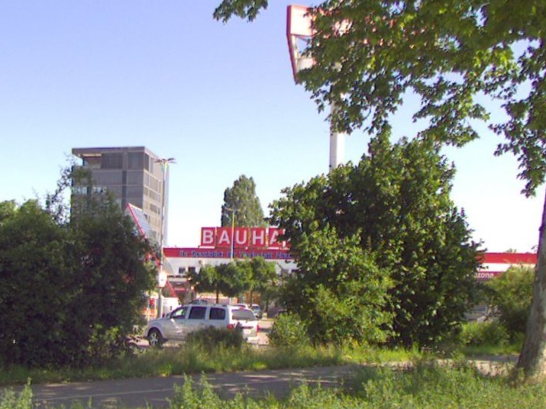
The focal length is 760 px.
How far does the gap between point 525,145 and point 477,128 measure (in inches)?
51.1

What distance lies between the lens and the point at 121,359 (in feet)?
49.7

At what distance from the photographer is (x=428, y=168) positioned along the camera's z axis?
24.5 meters

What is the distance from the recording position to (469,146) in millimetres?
19116

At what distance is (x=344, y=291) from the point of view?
72.1ft

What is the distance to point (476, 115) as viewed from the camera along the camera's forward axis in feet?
60.9

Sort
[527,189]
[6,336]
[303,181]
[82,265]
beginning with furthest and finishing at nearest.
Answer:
[303,181], [527,189], [82,265], [6,336]

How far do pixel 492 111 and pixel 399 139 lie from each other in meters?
4.71

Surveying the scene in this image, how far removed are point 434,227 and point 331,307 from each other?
4412 mm

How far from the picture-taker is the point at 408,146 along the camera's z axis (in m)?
24.6

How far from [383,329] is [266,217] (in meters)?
5.53

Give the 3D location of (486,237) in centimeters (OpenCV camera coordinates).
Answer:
(639, 107, 2503)

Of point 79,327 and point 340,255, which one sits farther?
point 340,255

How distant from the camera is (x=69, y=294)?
46.6 feet

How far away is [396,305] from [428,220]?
8.46 feet

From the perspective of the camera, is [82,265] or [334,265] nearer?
[82,265]

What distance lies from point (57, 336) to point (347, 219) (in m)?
12.6

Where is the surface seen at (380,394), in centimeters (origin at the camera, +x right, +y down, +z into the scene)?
(130, 224, 949)

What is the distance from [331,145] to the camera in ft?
180

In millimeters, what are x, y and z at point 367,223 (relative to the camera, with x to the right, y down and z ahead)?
(2781, 626, 24055)

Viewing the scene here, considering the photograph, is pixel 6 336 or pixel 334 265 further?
pixel 334 265

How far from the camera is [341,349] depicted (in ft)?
63.5

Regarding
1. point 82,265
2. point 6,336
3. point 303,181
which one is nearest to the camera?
point 6,336
